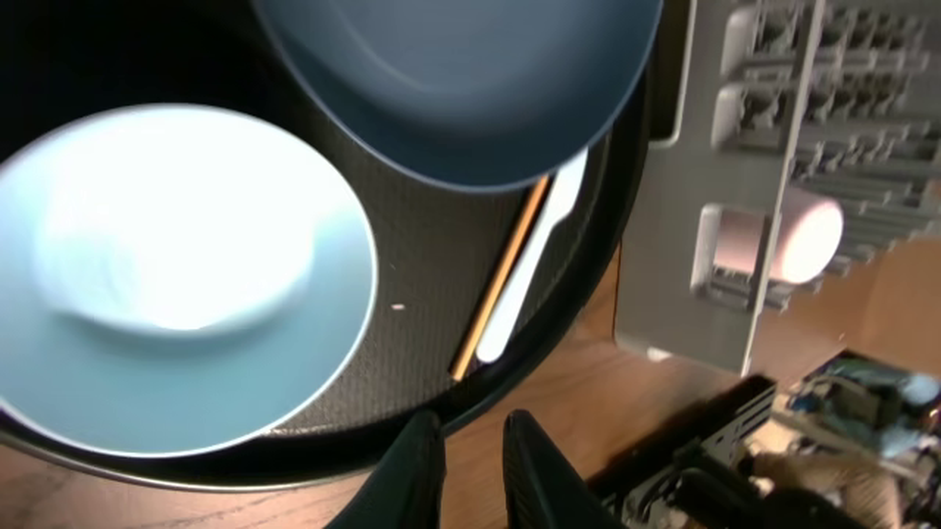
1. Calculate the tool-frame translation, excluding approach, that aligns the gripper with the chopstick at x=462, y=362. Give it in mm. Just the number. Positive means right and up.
[-7, -104]
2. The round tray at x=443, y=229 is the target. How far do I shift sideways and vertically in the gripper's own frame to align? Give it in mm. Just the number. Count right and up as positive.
[-16, -24]
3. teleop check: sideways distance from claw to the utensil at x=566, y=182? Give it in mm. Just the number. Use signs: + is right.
+57
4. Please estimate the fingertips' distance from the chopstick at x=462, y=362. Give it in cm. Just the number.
19.1
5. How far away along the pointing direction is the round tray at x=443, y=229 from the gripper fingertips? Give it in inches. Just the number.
6.7
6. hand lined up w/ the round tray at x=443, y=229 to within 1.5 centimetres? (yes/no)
no
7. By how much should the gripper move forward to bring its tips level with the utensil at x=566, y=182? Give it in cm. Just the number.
21.4
